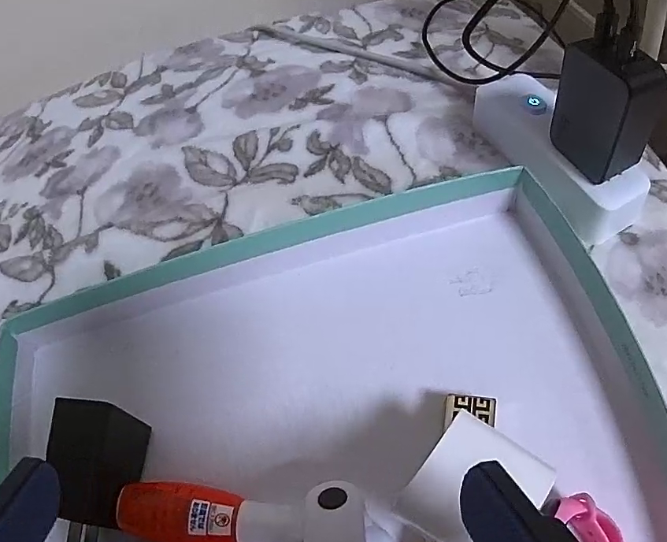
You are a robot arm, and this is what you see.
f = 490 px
From the camera's viewpoint, the farther of the tray at (529, 316) and the spot at (176, 504) is the tray at (529, 316).
Seen from the camera, the spot at (27, 376) lies at a depth of 22 centimetres.
Checking the spot at (293, 476) against the spot at (316, 517), the farther from the camera turns out to be the spot at (293, 476).
The additional distance from the camera to the spot at (150, 82), beyond the spot at (486, 529), is 29 centimetres.
The distance between the lens and the spot at (455, 47) is 35 centimetres.
